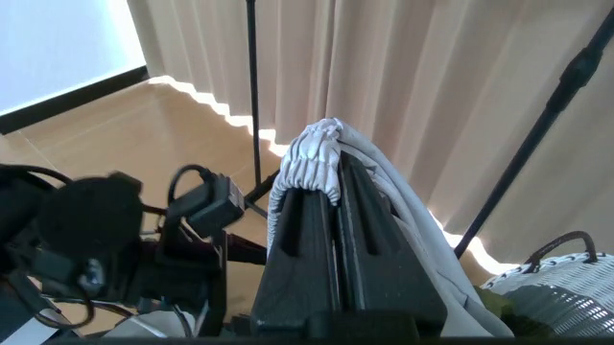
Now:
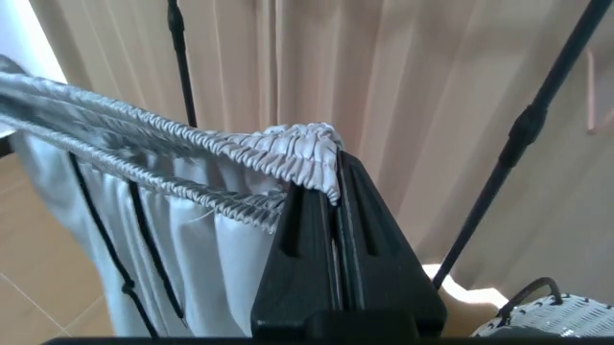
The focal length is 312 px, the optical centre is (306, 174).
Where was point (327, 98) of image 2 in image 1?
[380, 57]
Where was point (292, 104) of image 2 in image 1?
[345, 64]
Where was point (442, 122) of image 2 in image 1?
[494, 85]
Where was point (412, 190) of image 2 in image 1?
[454, 155]
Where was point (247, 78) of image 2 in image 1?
[305, 36]
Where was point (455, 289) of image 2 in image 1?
[485, 260]
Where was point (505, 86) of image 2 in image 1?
[565, 48]
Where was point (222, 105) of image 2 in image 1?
[277, 64]
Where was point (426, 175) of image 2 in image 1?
[471, 141]
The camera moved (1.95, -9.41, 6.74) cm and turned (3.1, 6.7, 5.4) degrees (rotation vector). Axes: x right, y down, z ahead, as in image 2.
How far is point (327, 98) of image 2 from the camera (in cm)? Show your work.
Same point in image 1: (380, 57)
Lens distortion: small
Without the rotation = (380, 57) rotated by (-3.1, -6.7, -5.4) degrees = (331, 73)
Parallax in y = 73 − 98 = -25 px
Pixels from centre = 73 − 174 = -101 px
Depth = (focal length × move down − pixels from centre × move ahead) / parallax = (312 × (-9.41) − (-101) × 6.74) / (-25) = (-2935.92 − (-680.74)) / (-25) = -2255.18 / (-25) = 90.2 cm
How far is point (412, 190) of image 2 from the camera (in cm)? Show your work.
Same point in image 1: (454, 155)
Lens distortion: small
Without the rotation = (454, 155) rotated by (-3.1, -6.7, -5.4) degrees = (410, 161)
Parallax in y = 161 − 190 = -29 px
Pixels from centre = 161 − 174 = -13 px
Depth = (focal length × move down − pixels from centre × move ahead) / parallax = (312 × (-9.41) − (-13) × 6.74) / (-29) = (-2935.92 − (-87.62)) / (-29) = -2848.3 / (-29) = 98.2 cm
